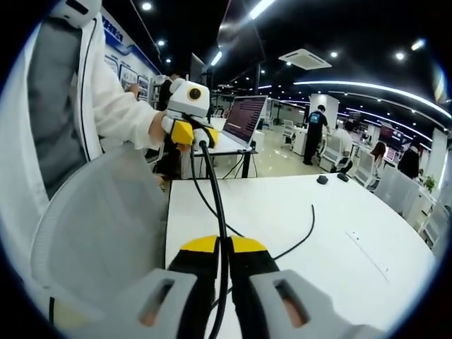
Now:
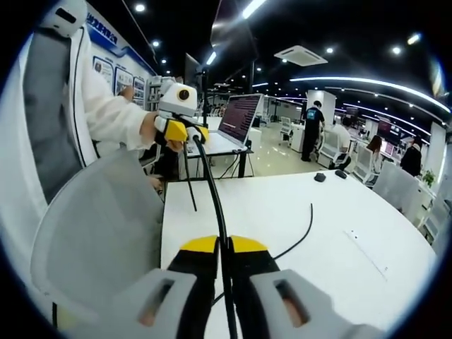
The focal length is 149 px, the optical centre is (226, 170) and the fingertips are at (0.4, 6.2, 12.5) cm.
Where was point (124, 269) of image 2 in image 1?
[127, 267]
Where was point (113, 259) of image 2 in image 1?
[116, 256]
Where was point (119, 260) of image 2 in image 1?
[122, 258]
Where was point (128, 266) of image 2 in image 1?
[132, 264]
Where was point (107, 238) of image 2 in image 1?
[111, 234]
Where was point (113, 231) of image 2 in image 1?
[117, 228]
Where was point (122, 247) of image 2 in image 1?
[126, 244]
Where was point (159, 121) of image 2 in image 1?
[166, 120]
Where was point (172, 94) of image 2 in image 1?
[182, 93]
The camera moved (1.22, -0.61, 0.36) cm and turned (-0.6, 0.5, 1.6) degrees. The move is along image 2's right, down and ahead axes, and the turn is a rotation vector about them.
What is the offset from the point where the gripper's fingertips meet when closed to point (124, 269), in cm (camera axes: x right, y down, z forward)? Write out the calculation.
Same point in image 1: (127, 267)
Lens distortion: too large to triangulate
Estimated depth ≈ 19.7 cm
Right of the camera ≈ -20.6 cm
Down from the camera ≈ 20.1 cm
Offset = (right, down, depth) − fingertips = (-20.6, 20.1, 19.7) − (0.4, 6.2, 12.5) = (-21.0, 13.9, 7.2) cm
Would closing now pinch that exact spot? no
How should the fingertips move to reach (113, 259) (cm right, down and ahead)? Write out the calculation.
Same point in image 1: (116, 256)
Lens distortion: too large to triangulate
Estimated depth ≈ 18.6 cm
Right of the camera ≈ -22.0 cm
Down from the camera ≈ 17.4 cm
Offset = (right, down, depth) − fingertips = (-22.0, 17.4, 18.6) − (0.4, 6.2, 12.5) = (-22.4, 11.2, 6.1) cm
Would closing now pinch that exact spot? no
